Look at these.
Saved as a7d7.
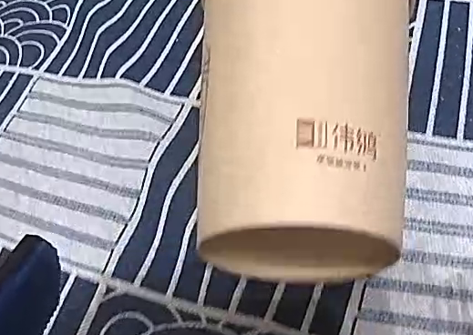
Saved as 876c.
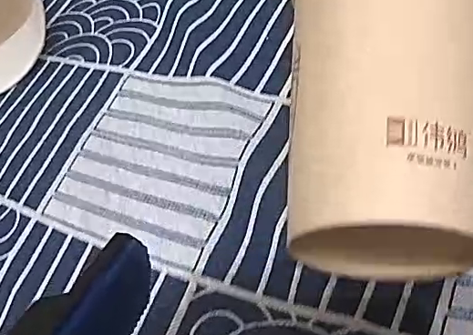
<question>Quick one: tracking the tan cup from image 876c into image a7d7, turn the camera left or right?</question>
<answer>left</answer>
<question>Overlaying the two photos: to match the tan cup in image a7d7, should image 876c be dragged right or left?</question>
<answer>left</answer>
